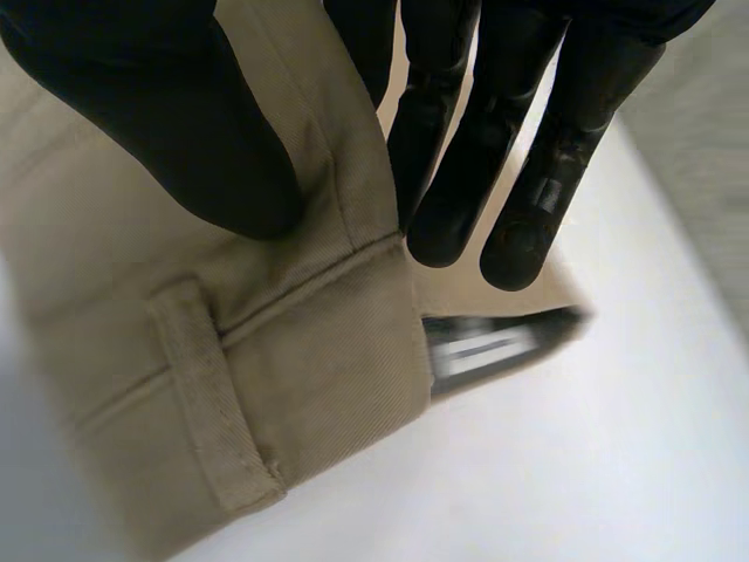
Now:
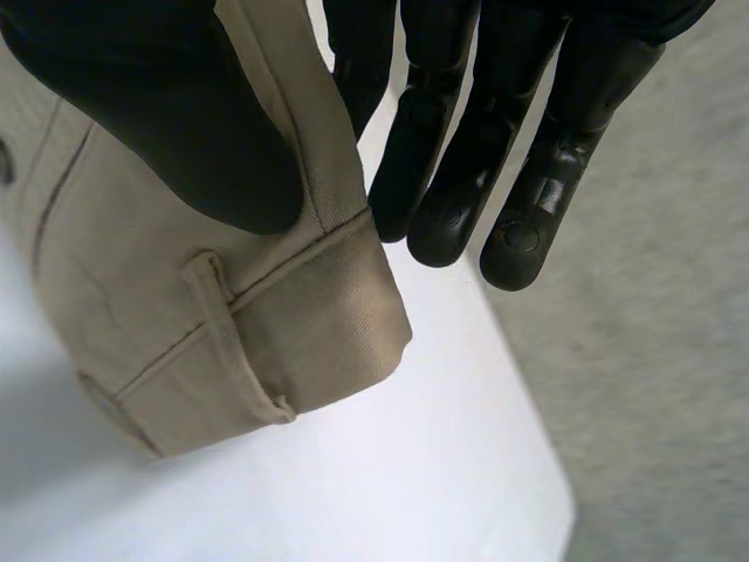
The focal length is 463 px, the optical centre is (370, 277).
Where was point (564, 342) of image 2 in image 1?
out of view
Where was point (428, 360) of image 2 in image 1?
[659, 368]
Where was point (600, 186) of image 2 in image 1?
out of view
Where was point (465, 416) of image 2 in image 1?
[715, 446]
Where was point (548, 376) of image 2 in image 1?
out of view
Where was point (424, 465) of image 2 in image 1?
[682, 523]
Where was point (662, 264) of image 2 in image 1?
out of view
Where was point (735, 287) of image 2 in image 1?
out of view
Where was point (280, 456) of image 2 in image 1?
[505, 521]
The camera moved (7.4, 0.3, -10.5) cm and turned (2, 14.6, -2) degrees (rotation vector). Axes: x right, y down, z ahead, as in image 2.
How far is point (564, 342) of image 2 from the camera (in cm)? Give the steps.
Same point in image 1: out of view, so can't triangulate
Depth by eye: about 71.8 cm
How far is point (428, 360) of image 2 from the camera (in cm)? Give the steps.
Same point in image 1: (659, 368)
Lens distortion: small
Without the rotation = (659, 368) rotated by (-2, -14.6, 2) degrees = (513, 381)
Parallax in x = 513 - 428 = 85 px
Pixels from centre = 513 - 370 = 143 px
Depth = (focal length * move right - pixels from centre * move ahead) / parallax = (463 * 7.4 - 143 * (-10.5)) / 85 = (3426.2 - (-1501.5)) / 85 = 4927.7 / 85 = 58.0 cm
